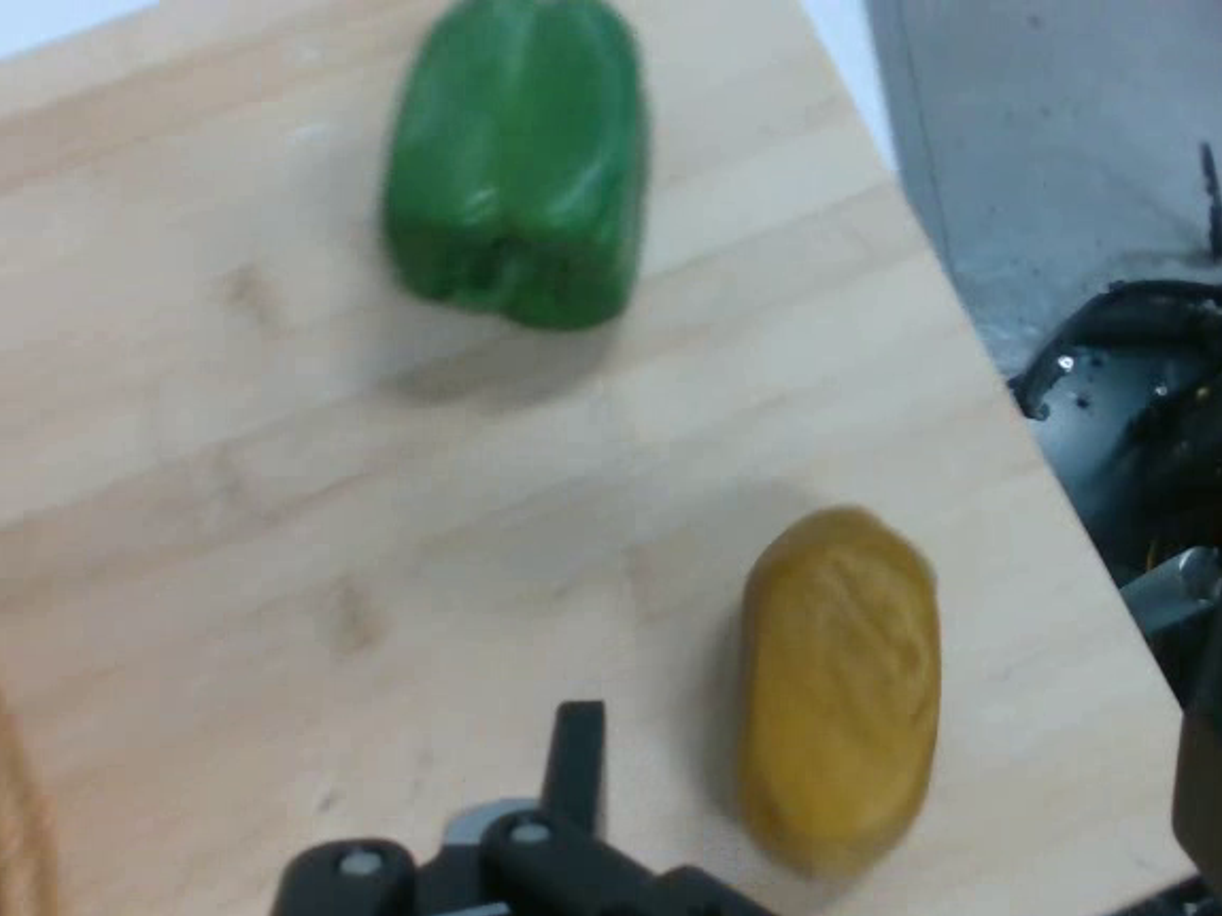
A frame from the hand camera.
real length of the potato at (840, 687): 9.1 centimeters
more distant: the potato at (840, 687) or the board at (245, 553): the board
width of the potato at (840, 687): 4.6 centimeters
